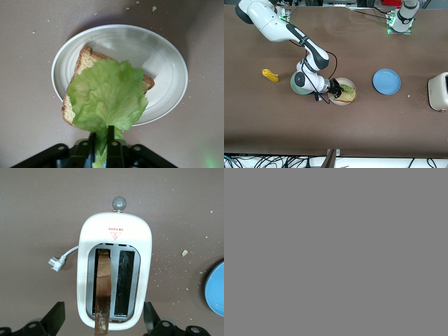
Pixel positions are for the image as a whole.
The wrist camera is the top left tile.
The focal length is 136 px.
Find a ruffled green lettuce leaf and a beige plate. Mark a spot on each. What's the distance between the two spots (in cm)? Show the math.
Ruffled green lettuce leaf: pixel (108, 98), depth ≈ 14.9 cm
Beige plate: pixel (161, 69), depth ≈ 19.9 cm
Offset in the image plane ≈ 8.4 cm
Depth offset = 19.9 - 14.9 = 5.0 cm
Total distance = sqrt(offset in the image plane^2 + depth offset^2) = sqrt(8.4^2 + 5.0^2) = 9.8 cm
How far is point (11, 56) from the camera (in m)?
0.214
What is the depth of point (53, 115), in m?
0.319
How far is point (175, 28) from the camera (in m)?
0.166
